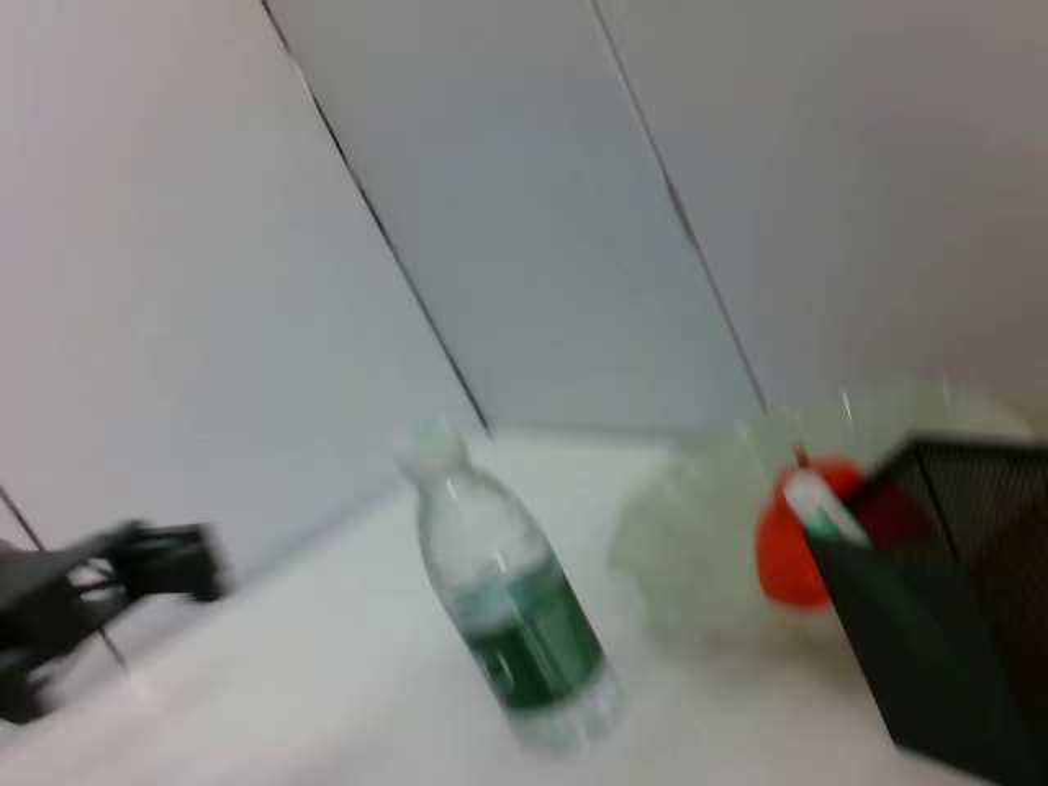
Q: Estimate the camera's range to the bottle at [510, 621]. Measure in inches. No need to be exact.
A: roughly 18 in
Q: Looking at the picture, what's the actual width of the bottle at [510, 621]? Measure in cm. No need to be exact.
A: roughly 6 cm
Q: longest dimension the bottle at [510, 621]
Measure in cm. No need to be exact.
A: roughly 17 cm
